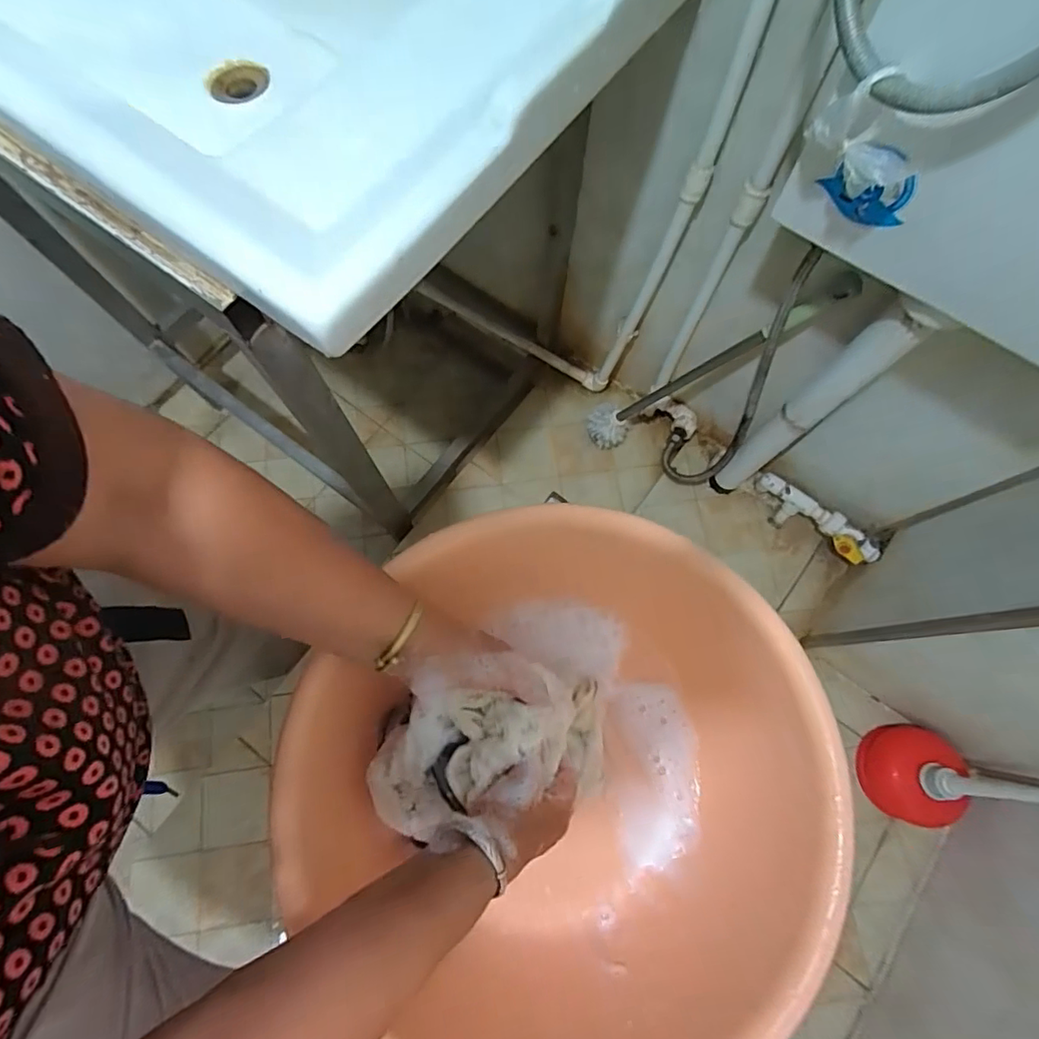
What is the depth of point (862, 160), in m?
0.356
